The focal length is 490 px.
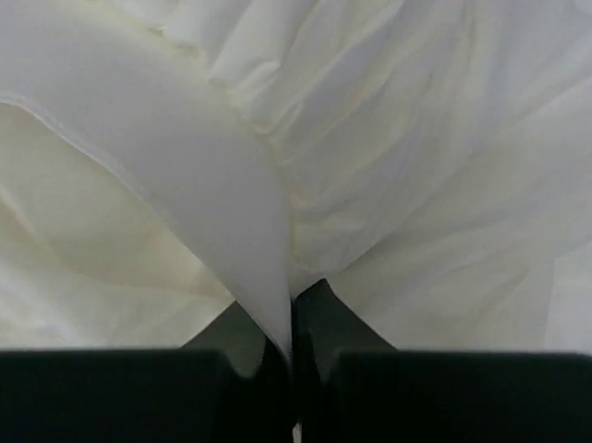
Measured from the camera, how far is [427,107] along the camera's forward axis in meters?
0.14

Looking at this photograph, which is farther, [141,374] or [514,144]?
[514,144]

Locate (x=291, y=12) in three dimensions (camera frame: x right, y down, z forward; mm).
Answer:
(-1, -52, 119)

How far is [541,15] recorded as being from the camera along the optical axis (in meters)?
0.14

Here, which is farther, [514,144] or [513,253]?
[513,253]

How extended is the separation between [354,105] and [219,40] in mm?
39

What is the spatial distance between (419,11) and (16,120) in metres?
0.11

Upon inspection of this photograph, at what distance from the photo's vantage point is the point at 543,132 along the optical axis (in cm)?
15.6

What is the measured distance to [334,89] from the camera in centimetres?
12.6

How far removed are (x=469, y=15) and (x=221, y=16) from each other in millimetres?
69

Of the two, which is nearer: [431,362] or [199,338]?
[431,362]

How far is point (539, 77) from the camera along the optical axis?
0.488 feet

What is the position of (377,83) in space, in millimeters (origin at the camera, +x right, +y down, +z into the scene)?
(22, -37, 128)

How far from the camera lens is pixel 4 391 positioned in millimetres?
32

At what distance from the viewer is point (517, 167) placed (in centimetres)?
15.8

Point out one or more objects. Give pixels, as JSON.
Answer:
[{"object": "waistband", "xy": [161, 146]}]

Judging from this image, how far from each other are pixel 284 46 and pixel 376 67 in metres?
0.03

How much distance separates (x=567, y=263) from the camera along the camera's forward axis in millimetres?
199
